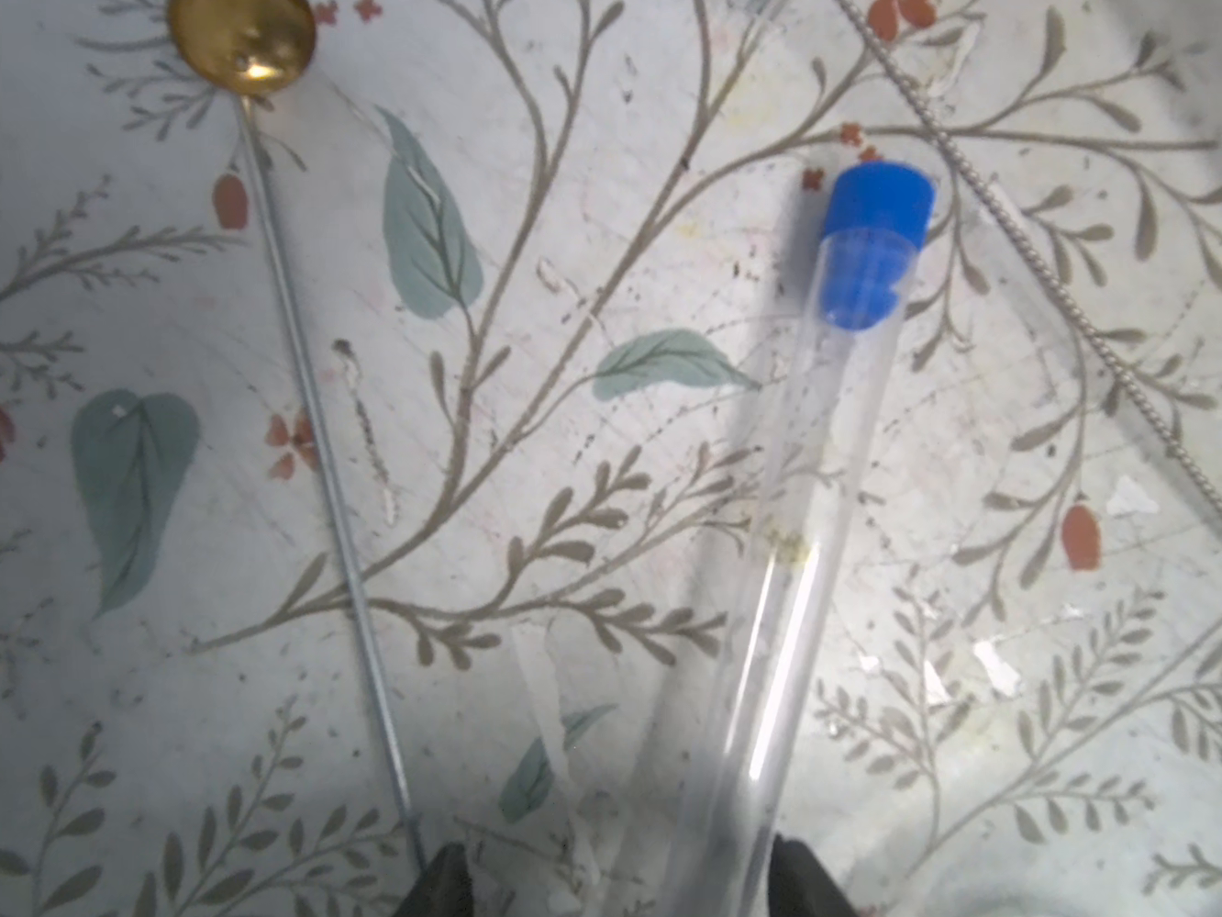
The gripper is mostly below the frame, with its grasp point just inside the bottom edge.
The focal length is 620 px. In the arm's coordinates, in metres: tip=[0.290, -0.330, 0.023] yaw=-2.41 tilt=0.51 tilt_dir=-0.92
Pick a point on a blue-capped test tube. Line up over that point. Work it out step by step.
Blue-capped test tube: at (816, 469)
Spot straight below the gripper: (612, 854)
Error right in the picture ≈ 0.035 m
Error up in the picture ≈ 0.060 m
Picture right, in the arm's axes = (cos(yaw), sin(yaw)) = (cos(-2.41), sin(-2.41)) = (-0.744, -0.668)
Picture up, in the arm's axes = (-sin(yaw), cos(yaw)) = (0.668, -0.744)
Move = error right × picture right + error up × picture up = 0.035 × (-0.744, -0.668) + 0.060 × (0.668, -0.744) = (0.014, -0.068) m
Target = tip + move = (0.290, -0.330) + (0.014, -0.068) = (0.304, -0.398) m
Length of the move = √(0.014² + (-0.068)²) = 0.069 m
Already lined up (within 0.02 m)? 0.069 ≥ 0.02, so no
